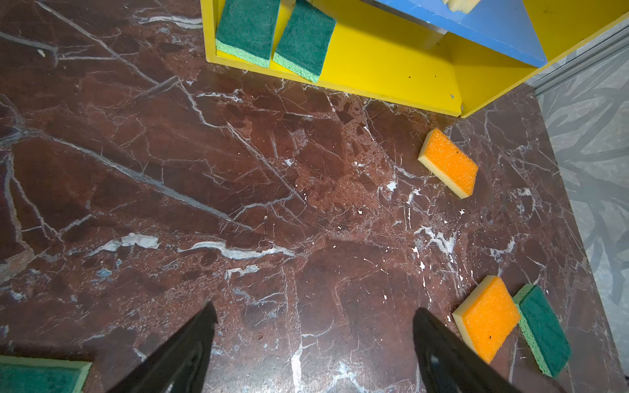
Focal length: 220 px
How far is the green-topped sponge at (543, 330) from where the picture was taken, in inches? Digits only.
14.7
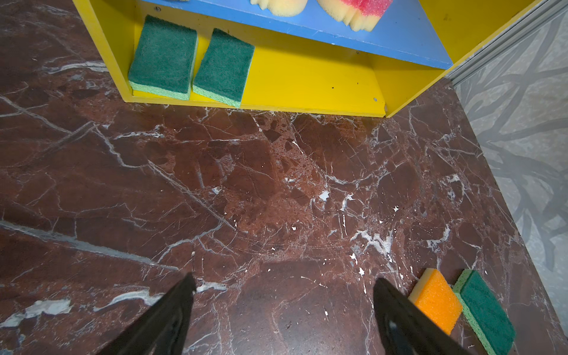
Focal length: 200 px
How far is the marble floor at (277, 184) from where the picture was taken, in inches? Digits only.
12.3
